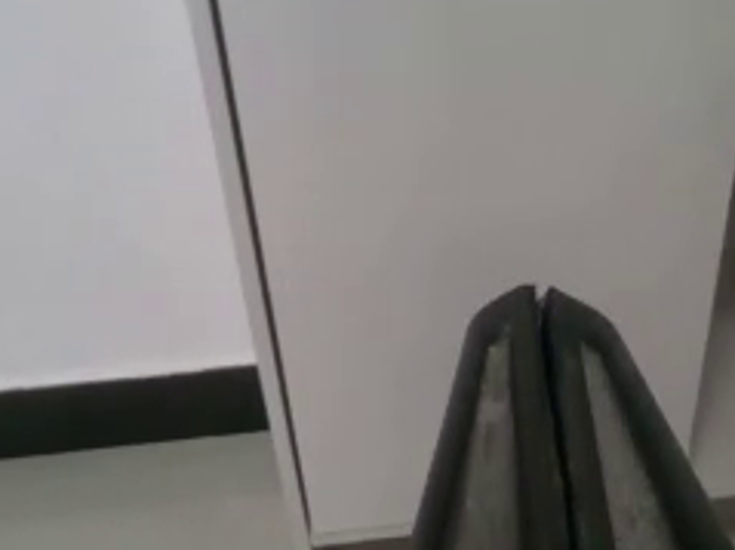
Less than 30 inches between the lens and the surface at (250, 47)?
Answer: yep
Which of these two is further from the camera: the surface at (376, 284), the surface at (201, 155)?
Answer: the surface at (201, 155)
depth from camera for the surface at (475, 139)
Answer: ~16.6 inches
Estimate how far from the lens the surface at (16, 351) is.
Answer: ~28.8 inches
please estimate depth for the surface at (56, 459)
Answer: ~30.2 inches
